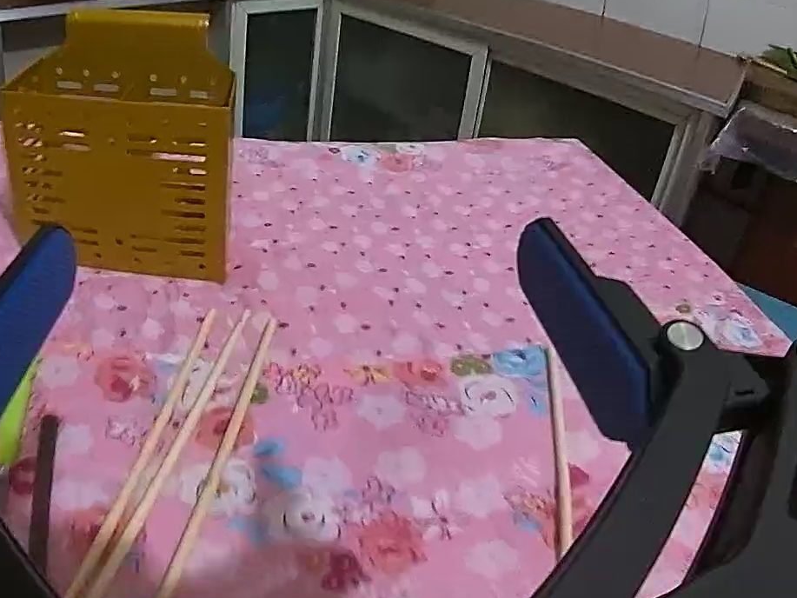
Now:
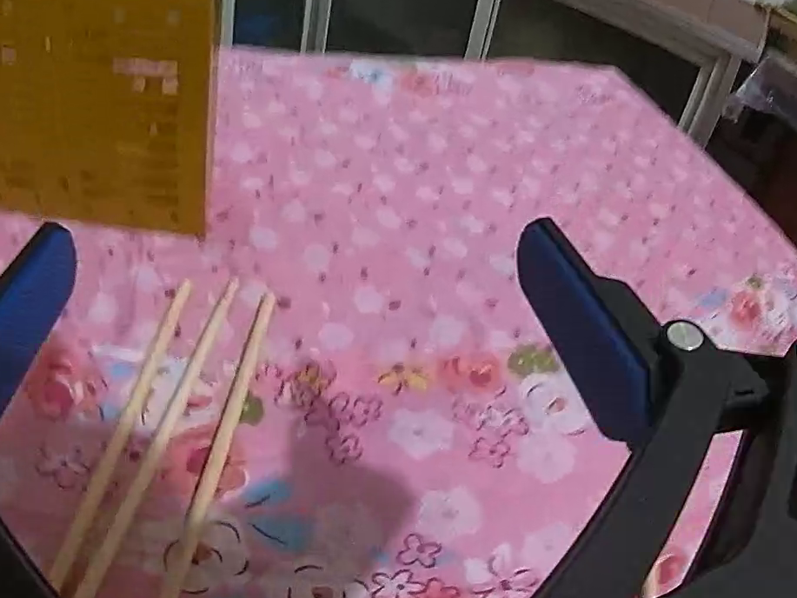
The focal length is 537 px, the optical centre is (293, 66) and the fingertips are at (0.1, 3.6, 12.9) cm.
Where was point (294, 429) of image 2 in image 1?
[289, 407]
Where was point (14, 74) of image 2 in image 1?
[79, 163]
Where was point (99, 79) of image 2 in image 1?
[144, 167]
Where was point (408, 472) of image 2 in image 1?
[371, 437]
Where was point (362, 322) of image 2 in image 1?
[341, 338]
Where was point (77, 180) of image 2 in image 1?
[128, 240]
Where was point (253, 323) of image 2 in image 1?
[260, 338]
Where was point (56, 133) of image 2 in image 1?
[114, 205]
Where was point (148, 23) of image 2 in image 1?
[179, 125]
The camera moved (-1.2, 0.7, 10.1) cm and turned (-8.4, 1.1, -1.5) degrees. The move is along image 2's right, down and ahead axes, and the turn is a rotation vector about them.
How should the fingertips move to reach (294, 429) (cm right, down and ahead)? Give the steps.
In image 1: (289, 407)
Lens distortion: large, but it has little effect on this depth
Without the rotation = (289, 407) rotated by (8.4, -1.1, 1.5) degrees = (272, 305)
Parallax in y = 305 − 429 = -124 px
Pixels from centre = 305 − 66 = 239 px
Depth = (focal length × move down − pixels from centre × move ahead) ÷ parallax = (537 × 0.7 − 239 × 10.1) ÷ (-124) = (375.9 − 2413.9) ÷ (-124) = -2038 ÷ (-124) = 16.4 cm
Right of the camera ≈ 0.0 cm
Down from the camera ≈ 13.3 cm
From the fingertips = (right, down, depth) − fingertips = (0.0, 13.3, 16.4) − (0.1, 3.6, 12.9) = (-0.1, 9.7, 3.5) cm
Would closing now pinch that exact spot? no
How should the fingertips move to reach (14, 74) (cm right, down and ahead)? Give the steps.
In image 1: (79, 163)
Lens distortion: too large to triangulate
Estimated depth ≈ 22.0 cm
Right of the camera ≈ -12.6 cm
Down from the camera ≈ 0.4 cm
From the fingertips = (right, down, depth) − fingertips = (-12.6, 0.4, 22.0) − (0.1, 3.6, 12.9) = (-12.7, -3.2, 9.1) cm
Would closing now pinch that exact spot? no
